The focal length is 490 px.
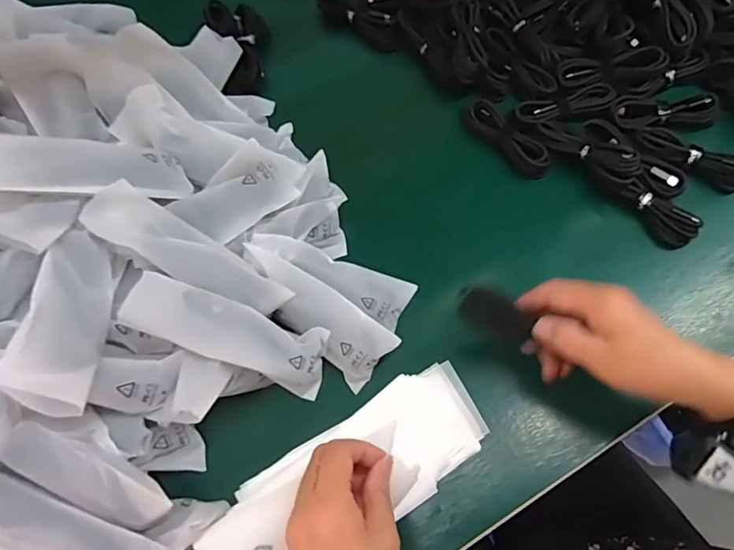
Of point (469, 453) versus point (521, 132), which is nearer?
point (469, 453)

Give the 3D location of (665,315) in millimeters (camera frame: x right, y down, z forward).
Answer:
(265, 36, 401)

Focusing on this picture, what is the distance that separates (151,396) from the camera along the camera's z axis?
1.277ft

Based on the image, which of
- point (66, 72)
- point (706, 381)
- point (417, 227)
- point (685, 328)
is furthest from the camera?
point (417, 227)

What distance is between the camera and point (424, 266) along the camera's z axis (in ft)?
2.385

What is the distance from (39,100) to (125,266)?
0.534ft

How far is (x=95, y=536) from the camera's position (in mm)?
350

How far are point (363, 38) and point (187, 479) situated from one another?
49.7cm

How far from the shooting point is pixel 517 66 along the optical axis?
51.1cm

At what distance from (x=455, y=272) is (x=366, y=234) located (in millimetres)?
143

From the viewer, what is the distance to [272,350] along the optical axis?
15.78 inches

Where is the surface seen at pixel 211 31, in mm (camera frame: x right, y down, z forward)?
(-153, -248, 543)

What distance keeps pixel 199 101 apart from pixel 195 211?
13.1cm

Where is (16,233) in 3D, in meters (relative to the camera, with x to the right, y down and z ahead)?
(-0.233, -0.027, 0.377)

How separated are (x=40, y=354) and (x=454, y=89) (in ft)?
1.473

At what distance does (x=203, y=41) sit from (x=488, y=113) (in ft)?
0.977

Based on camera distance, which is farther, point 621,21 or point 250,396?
point 621,21

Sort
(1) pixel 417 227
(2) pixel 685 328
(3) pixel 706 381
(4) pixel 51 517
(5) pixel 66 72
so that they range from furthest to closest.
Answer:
(1) pixel 417 227, (5) pixel 66 72, (2) pixel 685 328, (4) pixel 51 517, (3) pixel 706 381

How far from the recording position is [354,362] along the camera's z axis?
0.408 meters

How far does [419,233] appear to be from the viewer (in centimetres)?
71.7

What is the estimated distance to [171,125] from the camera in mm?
453

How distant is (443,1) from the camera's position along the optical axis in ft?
1.790

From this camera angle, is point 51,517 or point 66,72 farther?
point 66,72
